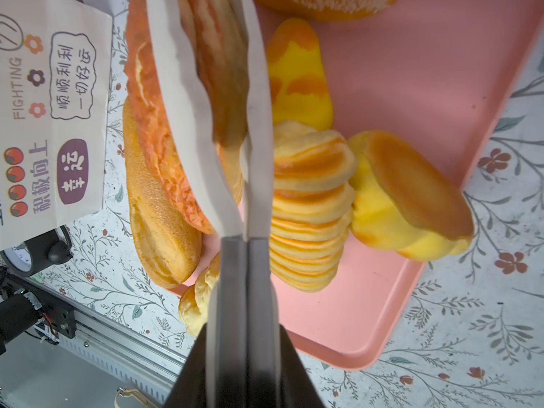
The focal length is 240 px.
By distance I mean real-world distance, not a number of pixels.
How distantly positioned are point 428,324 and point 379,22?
0.236 meters

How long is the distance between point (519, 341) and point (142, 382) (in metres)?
0.486

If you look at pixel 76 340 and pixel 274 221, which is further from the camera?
pixel 76 340

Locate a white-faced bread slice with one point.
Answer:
(226,84)

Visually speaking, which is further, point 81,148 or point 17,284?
point 17,284

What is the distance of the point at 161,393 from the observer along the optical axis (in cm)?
38.5

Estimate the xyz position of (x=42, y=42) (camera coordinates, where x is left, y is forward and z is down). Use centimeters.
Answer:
(19.2, 17.7, -12.6)

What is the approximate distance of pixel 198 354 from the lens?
7.6 cm

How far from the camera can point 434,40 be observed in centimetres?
16.8

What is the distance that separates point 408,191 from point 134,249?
0.312 m

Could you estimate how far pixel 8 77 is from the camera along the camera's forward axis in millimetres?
163

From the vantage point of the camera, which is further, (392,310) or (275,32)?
(392,310)

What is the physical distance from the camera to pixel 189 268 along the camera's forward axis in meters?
0.243

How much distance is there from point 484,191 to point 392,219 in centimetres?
9.9

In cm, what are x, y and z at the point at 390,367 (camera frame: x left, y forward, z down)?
(-11.7, 26.0, 15.4)

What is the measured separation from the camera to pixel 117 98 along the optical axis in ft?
0.798

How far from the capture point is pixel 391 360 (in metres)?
0.257

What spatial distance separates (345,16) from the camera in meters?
0.155
